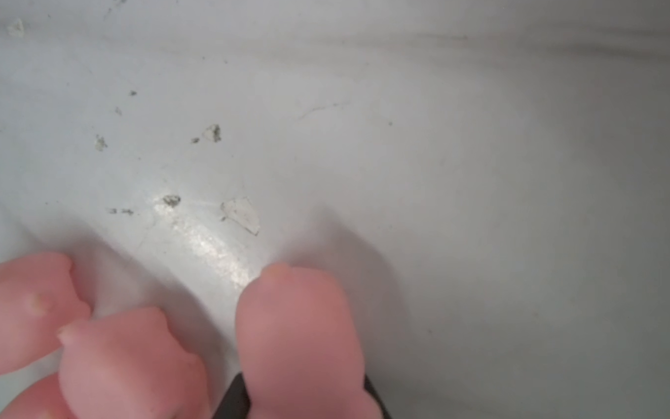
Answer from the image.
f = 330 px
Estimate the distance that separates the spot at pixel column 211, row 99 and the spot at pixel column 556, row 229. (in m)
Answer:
0.100 meters
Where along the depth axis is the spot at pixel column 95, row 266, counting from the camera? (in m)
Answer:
0.103 meters
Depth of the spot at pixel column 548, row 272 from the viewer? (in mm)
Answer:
93 millimeters
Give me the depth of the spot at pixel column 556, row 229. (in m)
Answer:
0.092 meters
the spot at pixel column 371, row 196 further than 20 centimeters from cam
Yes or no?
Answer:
no
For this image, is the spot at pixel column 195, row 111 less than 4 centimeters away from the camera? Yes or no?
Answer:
no
